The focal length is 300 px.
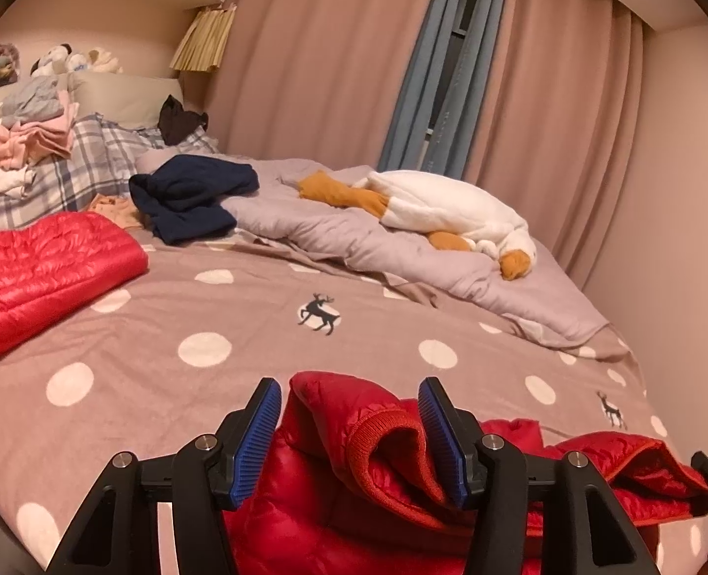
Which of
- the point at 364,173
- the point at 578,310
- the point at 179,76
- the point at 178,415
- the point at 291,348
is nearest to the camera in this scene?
the point at 178,415

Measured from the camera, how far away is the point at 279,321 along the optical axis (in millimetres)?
426

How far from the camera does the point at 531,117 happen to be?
105.3cm

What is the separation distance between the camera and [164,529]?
139mm

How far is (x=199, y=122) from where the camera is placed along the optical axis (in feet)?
3.634

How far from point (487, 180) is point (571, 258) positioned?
0.621 m

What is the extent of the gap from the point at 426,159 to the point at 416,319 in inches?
39.82

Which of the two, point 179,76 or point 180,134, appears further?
point 179,76

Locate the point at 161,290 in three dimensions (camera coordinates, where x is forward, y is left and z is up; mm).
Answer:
(410, 304, 0)

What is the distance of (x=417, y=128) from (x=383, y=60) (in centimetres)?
38.2

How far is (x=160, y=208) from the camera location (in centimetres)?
57.2

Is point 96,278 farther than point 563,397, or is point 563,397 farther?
point 563,397

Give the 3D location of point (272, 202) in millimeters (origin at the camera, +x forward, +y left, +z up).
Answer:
(760, 215, 226)

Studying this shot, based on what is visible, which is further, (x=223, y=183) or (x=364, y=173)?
(x=364, y=173)

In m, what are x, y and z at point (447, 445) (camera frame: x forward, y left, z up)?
(0.074, -0.027, -0.044)

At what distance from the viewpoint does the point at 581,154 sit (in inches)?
41.48

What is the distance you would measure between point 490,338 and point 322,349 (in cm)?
32.0

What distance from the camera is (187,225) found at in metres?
0.570

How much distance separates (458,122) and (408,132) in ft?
0.753

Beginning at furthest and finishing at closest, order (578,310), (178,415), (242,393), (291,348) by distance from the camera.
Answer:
(578,310) > (291,348) > (242,393) > (178,415)

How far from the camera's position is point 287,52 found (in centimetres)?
113.7

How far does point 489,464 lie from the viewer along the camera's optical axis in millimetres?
63

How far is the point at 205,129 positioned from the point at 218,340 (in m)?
1.345
